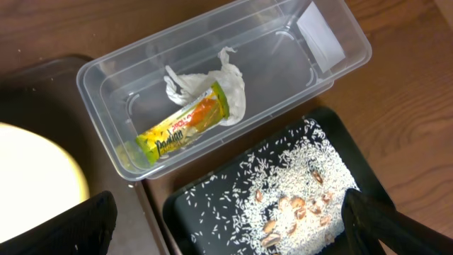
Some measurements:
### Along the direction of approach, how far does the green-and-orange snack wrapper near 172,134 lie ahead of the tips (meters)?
0.204m

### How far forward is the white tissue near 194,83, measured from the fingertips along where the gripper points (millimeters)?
241mm

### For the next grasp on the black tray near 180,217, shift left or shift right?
left

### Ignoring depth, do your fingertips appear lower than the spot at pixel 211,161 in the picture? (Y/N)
Y

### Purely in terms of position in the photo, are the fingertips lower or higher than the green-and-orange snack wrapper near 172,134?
lower

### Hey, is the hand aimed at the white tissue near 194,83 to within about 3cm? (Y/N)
N

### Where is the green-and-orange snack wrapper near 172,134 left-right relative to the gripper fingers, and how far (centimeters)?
left: 7.1cm

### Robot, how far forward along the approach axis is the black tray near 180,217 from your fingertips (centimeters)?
16.3cm

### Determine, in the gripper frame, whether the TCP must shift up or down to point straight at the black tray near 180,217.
down

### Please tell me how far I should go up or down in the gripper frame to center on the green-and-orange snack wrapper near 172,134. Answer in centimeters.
down: 6.7cm

